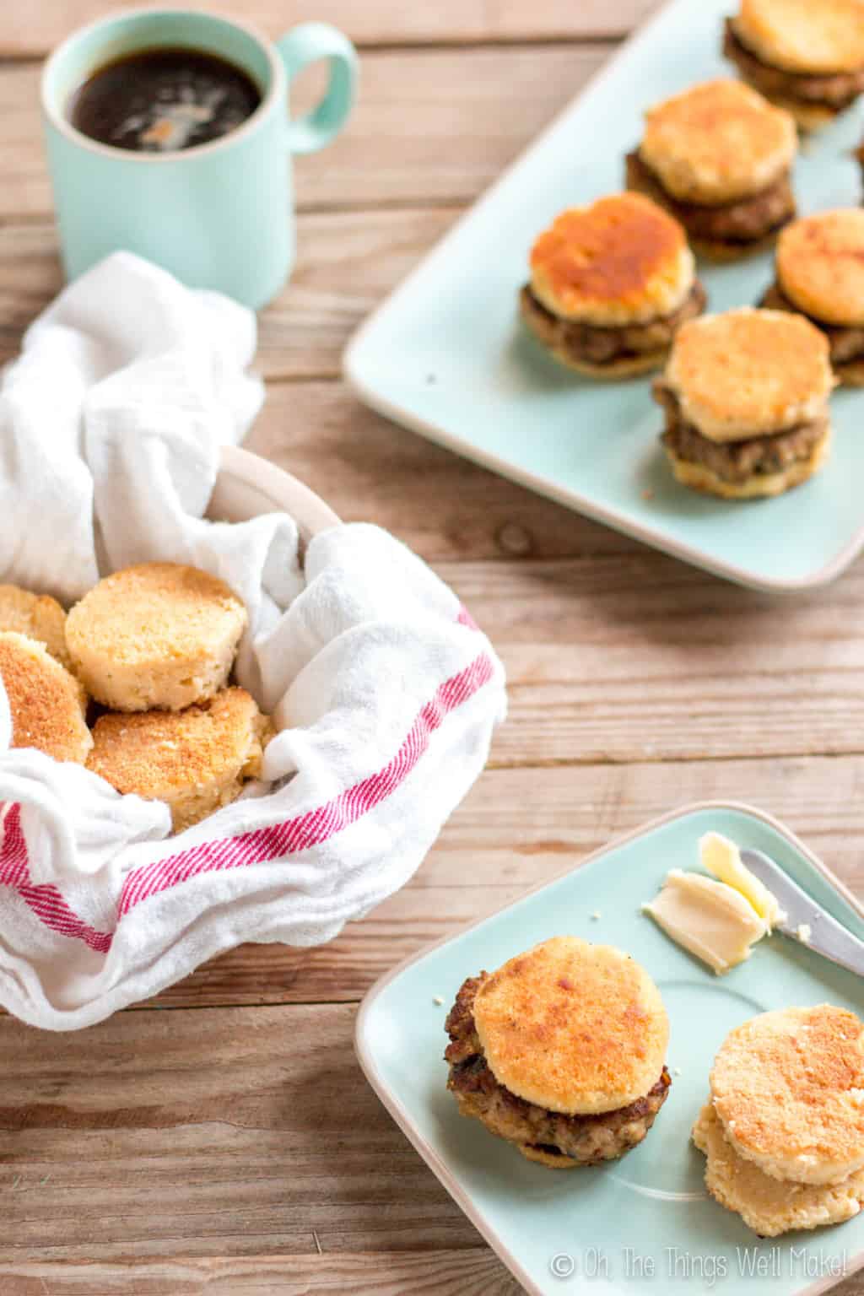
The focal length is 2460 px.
Query: Set the gripper width for the pat of butter at (706, 919): how wide is it?
Result: 2.3 centimeters.
Query: The coffee mug handle at (337, 89): how wide?
Result: 2.6 centimeters.
Query: I'm about to grab the golden brown biscuit at (573, 1027). How wide is it?
Result: 5.6 centimeters.
Query: how long is the thing, the black coffee in mug at (164, 100)
Result: 7.0 centimeters.
Query: Measure the straight-line distance from the golden brown biscuit at (573, 1027) to the sausage patty at (530, 1115).
Result: 2.8 centimeters.
Query: Compute the real length of the sausage patty at (530, 1115).
Result: 6.0 centimeters.
Query: The coffee mug handle at (337, 89) — depth?
Result: 94.3 centimeters.
